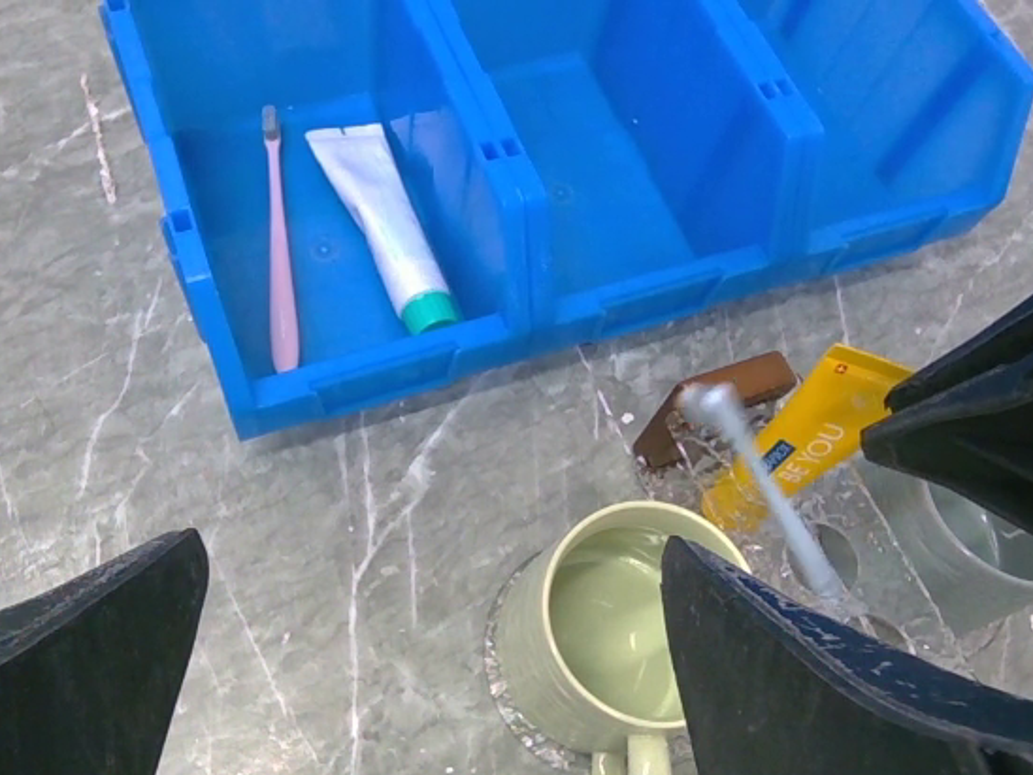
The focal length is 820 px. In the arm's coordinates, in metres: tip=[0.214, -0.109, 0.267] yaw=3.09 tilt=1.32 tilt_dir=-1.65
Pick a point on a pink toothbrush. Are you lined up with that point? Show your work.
Pink toothbrush: pixel (285, 306)
Where the gripper would land if it went straight down: (384, 724)
Error right in the picture ≈ -0.065 m
Error up in the picture ≈ 0.216 m
Picture right, in the arm's axes = (cos(yaw), sin(yaw)) = (cos(3.09), sin(3.09)) = (-0.999, 0.052)
Picture up, in the arm's axes = (-sin(yaw), cos(yaw)) = (-0.052, -0.999)
Move = error right × picture right + error up × picture up = -0.065 × (-0.999, 0.052) + 0.216 × (-0.052, -0.999) = (0.054, -0.219) m
New position = tip + move = (0.214, -0.109) + (0.054, -0.219) = (0.268, -0.328) m
Length of the move = √(0.054² + (-0.219)²) = 0.226 m
Lined up (within 0.02 m)? 0.226 ≥ 0.02, so no
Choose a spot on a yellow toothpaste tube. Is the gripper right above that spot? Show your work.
Yellow toothpaste tube: pixel (807, 442)
Where the gripper would land if it went straight down: (384, 724)
Error right in the picture ≈ 0.165 m
Error up in the picture ≈ 0.101 m
Picture right, in the arm's axes = (cos(yaw), sin(yaw)) = (cos(3.09), sin(3.09)) = (-0.999, 0.052)
Picture up, in the arm's axes = (-sin(yaw), cos(yaw)) = (-0.052, -0.999)
Move = error right × picture right + error up × picture up = 0.165 × (-0.999, 0.052) + 0.101 × (-0.052, -0.999) = (-0.170, -0.092) m
New position = tip + move = (0.214, -0.109) + (-0.170, -0.092) = (0.044, -0.201) m
Length of the move = √((-0.170)² + (-0.092)²) = 0.193 m
Lined up (within 0.02 m)? 0.193 ≥ 0.02, so no
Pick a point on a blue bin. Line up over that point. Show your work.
Blue bin: pixel (668, 155)
Where the gripper would land if it went straight down: (384, 724)
Error right in the picture ≈ 0.155 m
Error up in the picture ≈ 0.330 m
Picture right, in the arm's axes = (cos(yaw), sin(yaw)) = (cos(3.09), sin(3.09)) = (-0.999, 0.052)
Picture up, in the arm's axes = (-sin(yaw), cos(yaw)) = (-0.052, -0.999)
Move = error right × picture right + error up × picture up = 0.155 × (-0.999, 0.052) + 0.330 × (-0.052, -0.999) = (-0.172, -0.322) m
New position = tip + move = (0.214, -0.109) + (-0.172, -0.322) = (0.042, -0.431) m
Length of the move = √((-0.172)² + (-0.322)²) = 0.365 m
Lined up to begin with (within 0.02 m)? 0.365 ≥ 0.02, so no
